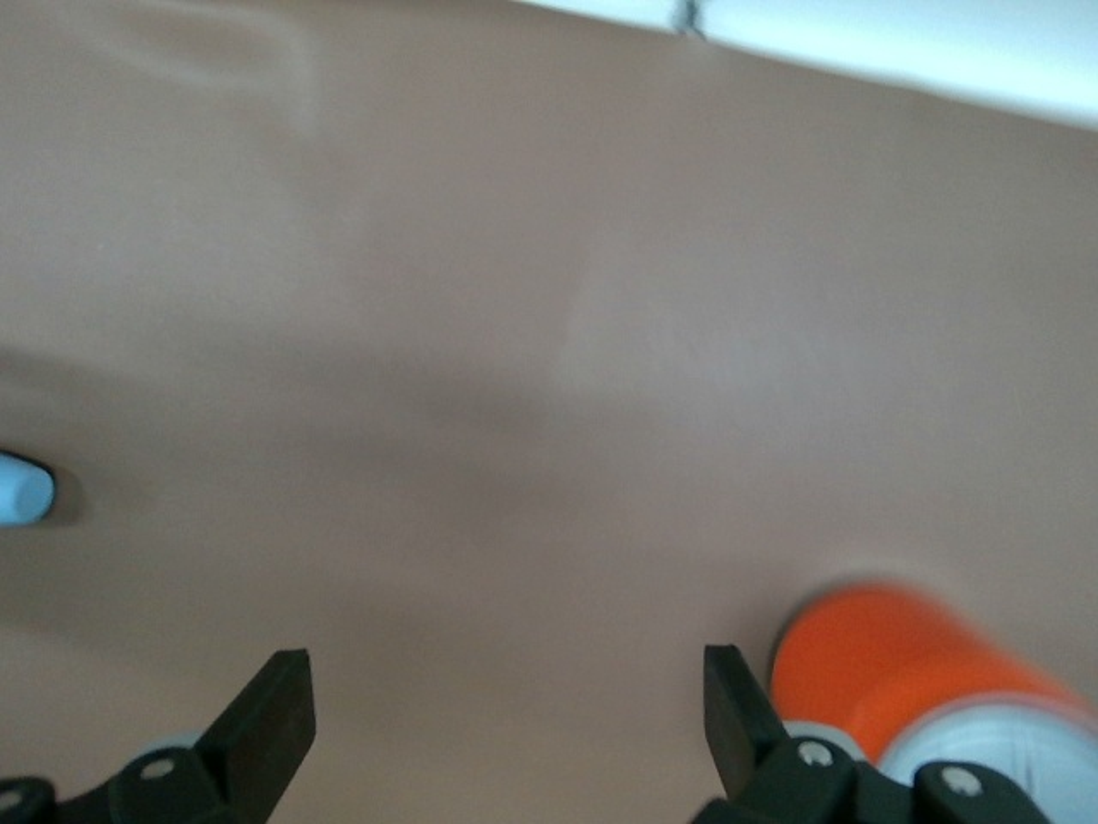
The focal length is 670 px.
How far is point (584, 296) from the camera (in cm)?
59.4
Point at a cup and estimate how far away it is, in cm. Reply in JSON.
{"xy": [23, 490], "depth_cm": 62.2}
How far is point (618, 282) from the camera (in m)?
0.590
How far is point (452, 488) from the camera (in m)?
0.623
